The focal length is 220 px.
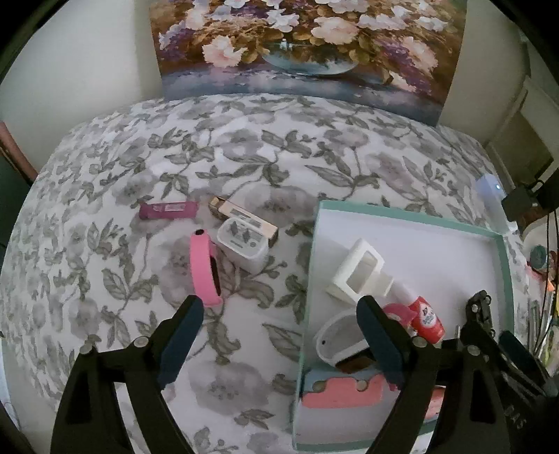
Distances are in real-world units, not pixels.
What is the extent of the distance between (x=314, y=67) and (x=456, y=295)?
16.37 inches

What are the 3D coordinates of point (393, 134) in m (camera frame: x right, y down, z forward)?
(0.196, -0.180, 0.295)

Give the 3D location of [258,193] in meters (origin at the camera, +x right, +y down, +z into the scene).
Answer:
(-0.023, -0.054, 0.241)

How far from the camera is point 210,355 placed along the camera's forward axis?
0.564 feet

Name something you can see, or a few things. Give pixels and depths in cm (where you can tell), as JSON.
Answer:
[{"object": "pink band", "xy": [204, 269]}, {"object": "flowery bed cover", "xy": [245, 168], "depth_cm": 25.7}]

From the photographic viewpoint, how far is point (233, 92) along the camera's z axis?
13.69 inches

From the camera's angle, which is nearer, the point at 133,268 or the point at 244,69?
the point at 133,268

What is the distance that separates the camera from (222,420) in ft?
0.47

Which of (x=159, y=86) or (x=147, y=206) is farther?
(x=159, y=86)

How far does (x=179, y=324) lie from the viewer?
0.269 ft

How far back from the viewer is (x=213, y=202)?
219 millimetres

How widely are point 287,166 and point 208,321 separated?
20.0 cm

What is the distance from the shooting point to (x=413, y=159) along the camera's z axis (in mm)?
270

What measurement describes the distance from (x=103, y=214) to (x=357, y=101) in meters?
0.48

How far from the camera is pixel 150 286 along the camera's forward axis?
0.20m

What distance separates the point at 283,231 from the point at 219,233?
0.235ft

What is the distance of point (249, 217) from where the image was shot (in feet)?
0.68
